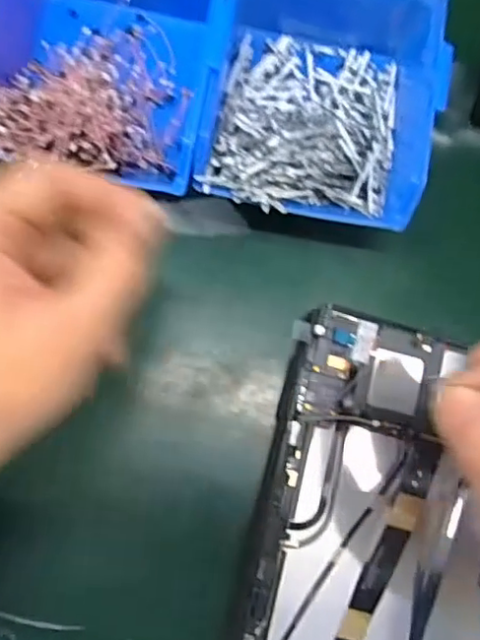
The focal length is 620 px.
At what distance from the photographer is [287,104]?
388 mm

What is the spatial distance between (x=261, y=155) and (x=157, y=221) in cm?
12.2

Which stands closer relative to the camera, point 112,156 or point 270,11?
point 112,156

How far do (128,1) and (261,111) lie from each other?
0.100m

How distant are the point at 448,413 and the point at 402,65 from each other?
260 millimetres

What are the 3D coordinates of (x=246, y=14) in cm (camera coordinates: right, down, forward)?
(0.4, -19.3, 39.3)

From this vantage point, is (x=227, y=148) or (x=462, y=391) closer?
(x=462, y=391)

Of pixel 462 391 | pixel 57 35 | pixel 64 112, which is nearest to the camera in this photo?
pixel 462 391

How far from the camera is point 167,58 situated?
38.5cm

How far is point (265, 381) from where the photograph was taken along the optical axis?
0.360m

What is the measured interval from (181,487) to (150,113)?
8.84 inches

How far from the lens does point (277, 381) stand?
14.23 inches

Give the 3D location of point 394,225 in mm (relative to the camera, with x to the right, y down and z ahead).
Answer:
(87, -53, 346)

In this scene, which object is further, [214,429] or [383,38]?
[383,38]

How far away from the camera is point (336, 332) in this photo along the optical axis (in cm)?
34.0

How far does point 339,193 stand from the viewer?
36.0cm

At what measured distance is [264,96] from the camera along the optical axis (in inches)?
15.32

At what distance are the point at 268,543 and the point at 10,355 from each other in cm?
17.4

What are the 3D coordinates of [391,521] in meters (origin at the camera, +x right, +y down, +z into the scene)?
(0.079, 0.105, 0.320)

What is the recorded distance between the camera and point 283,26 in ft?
1.299

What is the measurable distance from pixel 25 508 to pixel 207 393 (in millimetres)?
117

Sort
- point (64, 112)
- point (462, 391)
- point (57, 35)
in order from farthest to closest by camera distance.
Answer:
point (57, 35), point (64, 112), point (462, 391)

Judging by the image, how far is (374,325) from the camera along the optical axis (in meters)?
0.342
